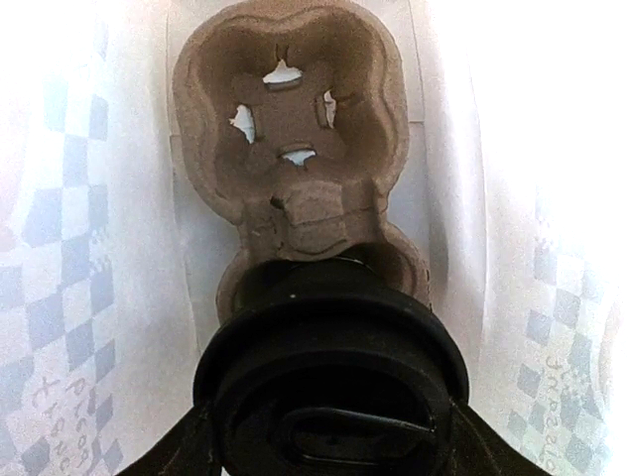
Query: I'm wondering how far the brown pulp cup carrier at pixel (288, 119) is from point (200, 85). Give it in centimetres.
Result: about 4.3 cm
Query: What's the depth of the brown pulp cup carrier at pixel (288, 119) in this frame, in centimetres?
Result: about 14.1 cm
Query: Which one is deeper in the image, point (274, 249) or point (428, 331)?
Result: point (274, 249)
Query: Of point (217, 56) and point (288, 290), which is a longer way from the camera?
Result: point (217, 56)
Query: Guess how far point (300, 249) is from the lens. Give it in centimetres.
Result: about 13.0 cm
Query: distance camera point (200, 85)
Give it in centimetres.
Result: about 11.3 cm
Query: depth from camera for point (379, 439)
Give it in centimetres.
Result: about 7.6 cm
